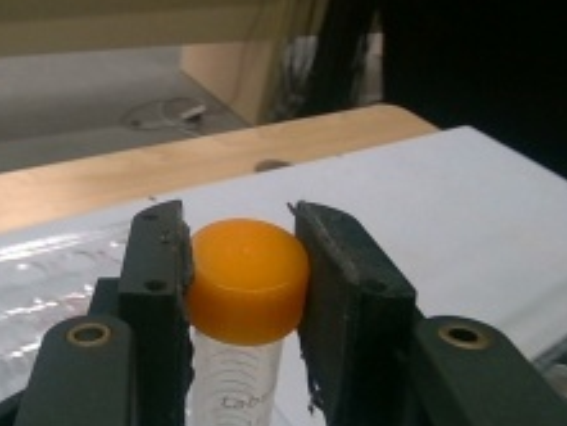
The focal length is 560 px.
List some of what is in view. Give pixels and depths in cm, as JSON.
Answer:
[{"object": "orange cap", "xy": [247, 281], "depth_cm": 8.6}]

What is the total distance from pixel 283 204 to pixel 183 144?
0.473ft

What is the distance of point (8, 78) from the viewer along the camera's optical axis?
2.01 meters

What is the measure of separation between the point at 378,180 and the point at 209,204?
0.549 feet

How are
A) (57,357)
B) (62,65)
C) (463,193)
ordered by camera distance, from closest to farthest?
(57,357)
(463,193)
(62,65)

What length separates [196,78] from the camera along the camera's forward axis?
2.30 meters

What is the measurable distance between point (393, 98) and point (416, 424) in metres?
1.56

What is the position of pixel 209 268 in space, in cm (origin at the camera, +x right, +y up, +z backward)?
(-1.2, -0.9, -8.9)

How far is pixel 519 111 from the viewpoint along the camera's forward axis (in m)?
1.27

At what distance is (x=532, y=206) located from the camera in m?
0.55

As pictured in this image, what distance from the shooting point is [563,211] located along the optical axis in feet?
1.81

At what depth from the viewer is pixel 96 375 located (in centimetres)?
5.9

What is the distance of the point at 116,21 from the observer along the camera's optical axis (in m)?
1.52

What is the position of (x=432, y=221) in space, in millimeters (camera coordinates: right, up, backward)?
(118, -8, -485)

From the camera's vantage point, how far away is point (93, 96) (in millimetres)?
2037

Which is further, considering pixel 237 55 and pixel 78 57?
pixel 78 57

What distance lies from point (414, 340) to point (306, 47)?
6.269 feet

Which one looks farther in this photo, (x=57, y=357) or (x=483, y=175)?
(x=483, y=175)
